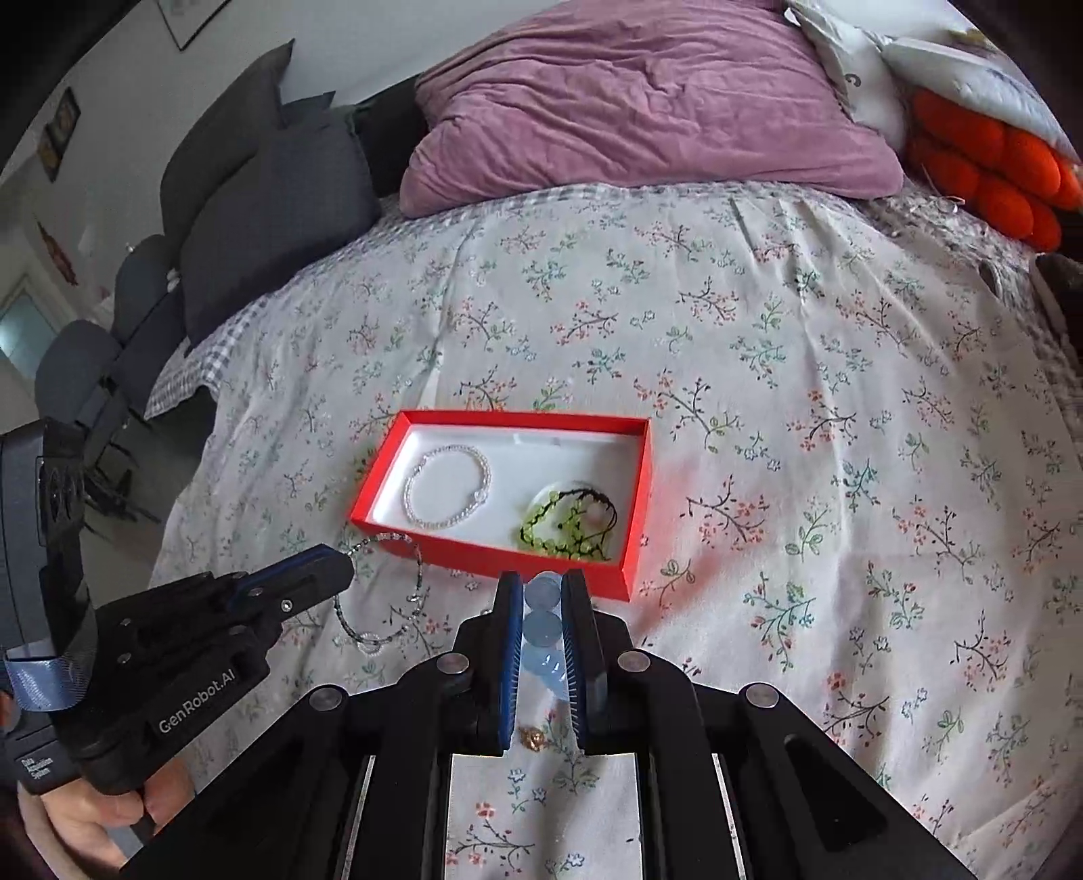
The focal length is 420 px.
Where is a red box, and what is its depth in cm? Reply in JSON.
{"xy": [607, 579], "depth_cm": 20.9}
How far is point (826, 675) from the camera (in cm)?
17.5
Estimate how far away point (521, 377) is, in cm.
34.6
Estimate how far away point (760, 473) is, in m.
0.251
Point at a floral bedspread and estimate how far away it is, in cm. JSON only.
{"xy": [863, 536], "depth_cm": 20.7}
